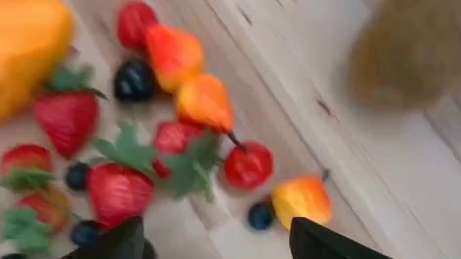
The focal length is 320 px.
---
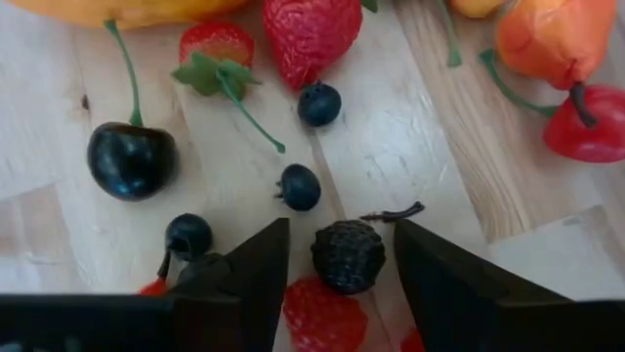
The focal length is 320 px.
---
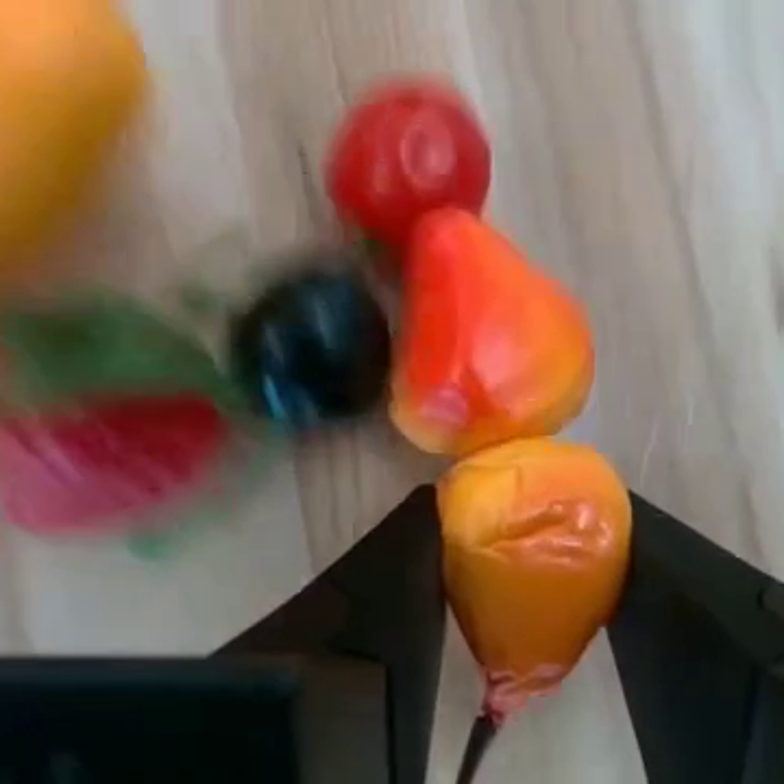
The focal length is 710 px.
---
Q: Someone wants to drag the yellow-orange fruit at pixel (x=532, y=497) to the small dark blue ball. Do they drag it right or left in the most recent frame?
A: left
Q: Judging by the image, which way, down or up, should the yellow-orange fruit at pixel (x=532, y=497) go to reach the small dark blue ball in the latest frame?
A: up
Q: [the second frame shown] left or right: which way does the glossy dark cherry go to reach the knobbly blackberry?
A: right
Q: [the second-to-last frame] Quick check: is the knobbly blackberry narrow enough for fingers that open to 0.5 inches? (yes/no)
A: no
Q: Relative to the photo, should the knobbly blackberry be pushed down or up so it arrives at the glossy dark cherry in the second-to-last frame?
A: up
